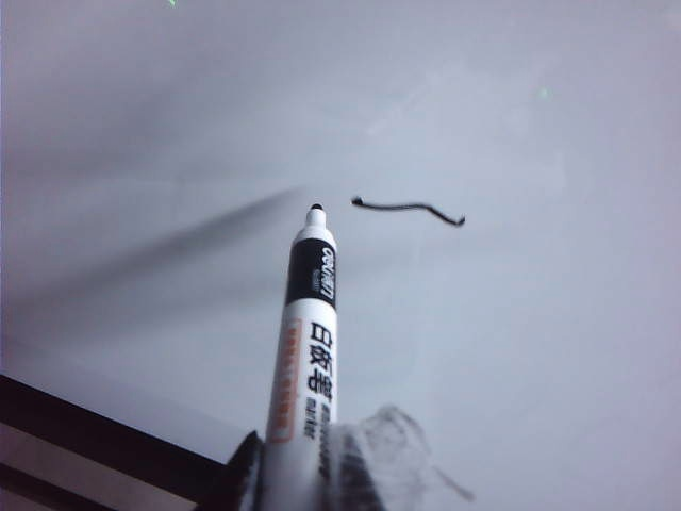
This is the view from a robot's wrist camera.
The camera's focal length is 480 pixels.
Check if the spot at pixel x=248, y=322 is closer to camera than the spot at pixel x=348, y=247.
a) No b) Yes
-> a
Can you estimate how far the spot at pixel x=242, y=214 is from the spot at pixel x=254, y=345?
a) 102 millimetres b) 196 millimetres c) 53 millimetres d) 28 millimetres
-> a
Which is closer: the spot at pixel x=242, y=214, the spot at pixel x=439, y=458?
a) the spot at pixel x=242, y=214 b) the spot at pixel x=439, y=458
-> a
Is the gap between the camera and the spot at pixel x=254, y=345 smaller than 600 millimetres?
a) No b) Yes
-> b
